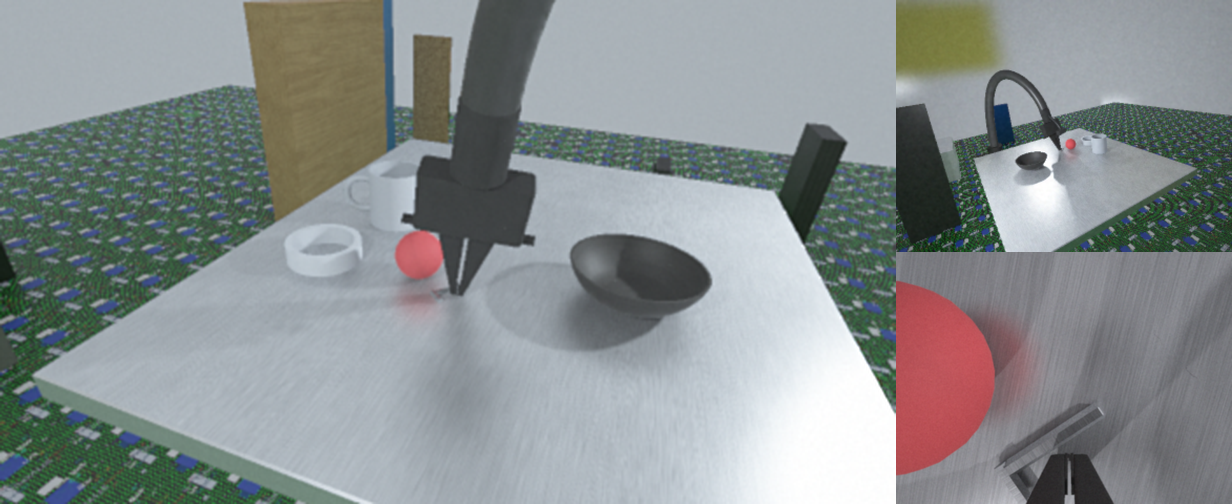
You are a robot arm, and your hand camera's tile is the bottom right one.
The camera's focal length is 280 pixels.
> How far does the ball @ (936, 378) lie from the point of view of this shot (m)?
roughly 0.065 m
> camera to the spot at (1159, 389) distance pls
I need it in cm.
roughly 10.3 cm
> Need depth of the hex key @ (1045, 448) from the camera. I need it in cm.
roughly 10.5 cm
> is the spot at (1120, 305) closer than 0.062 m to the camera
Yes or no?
no
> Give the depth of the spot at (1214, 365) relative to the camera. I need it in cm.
roughly 10.0 cm
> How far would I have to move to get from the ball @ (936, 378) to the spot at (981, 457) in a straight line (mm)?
roughly 60 mm
